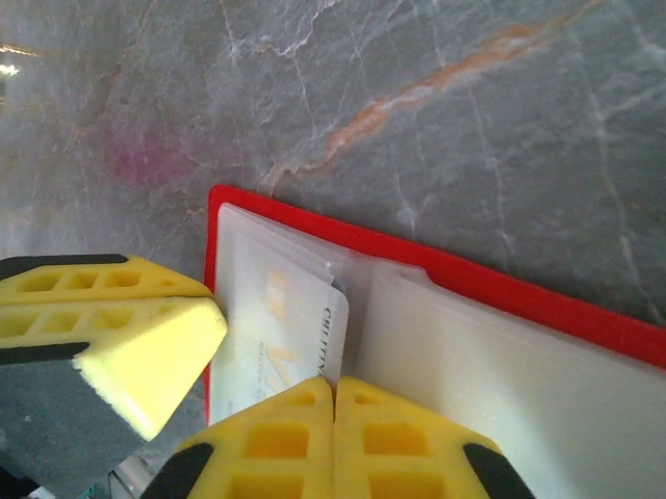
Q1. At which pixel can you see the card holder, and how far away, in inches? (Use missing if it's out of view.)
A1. (500, 291), 3.1 inches

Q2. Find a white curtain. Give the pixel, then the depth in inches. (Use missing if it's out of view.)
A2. missing

